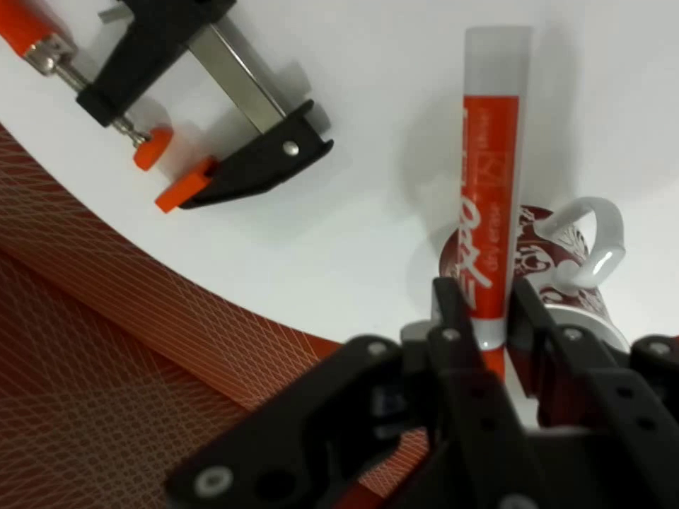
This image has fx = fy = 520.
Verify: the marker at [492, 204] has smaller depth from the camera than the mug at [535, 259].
Yes
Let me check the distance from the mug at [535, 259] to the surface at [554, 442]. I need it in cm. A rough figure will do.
17 centimeters
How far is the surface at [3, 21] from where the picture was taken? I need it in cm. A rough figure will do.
26 centimeters
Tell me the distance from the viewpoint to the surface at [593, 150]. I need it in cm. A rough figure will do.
27 centimeters
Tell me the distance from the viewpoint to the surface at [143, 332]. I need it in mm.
830 millimeters
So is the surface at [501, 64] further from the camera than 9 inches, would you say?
No
